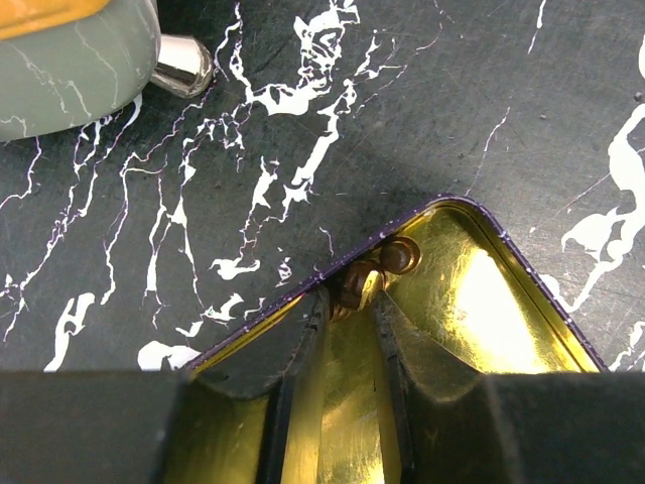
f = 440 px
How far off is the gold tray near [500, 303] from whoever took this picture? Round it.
16 cm
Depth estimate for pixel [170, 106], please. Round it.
20 cm
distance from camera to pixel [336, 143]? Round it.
19 cm
